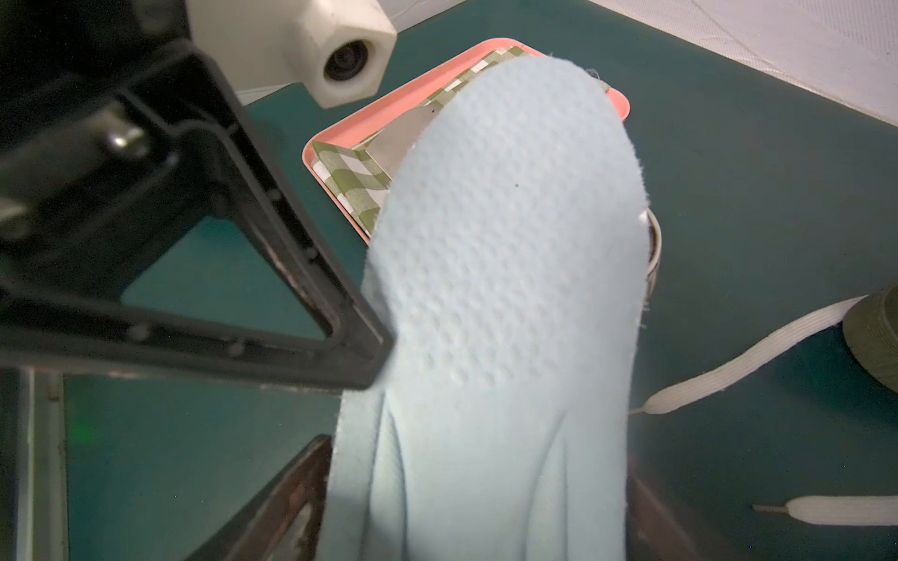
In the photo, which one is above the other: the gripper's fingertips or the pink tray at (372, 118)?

The pink tray at (372, 118).

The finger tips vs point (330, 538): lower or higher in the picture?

Higher.

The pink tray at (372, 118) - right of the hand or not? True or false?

False.

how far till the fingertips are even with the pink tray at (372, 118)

Approximately 36 cm.

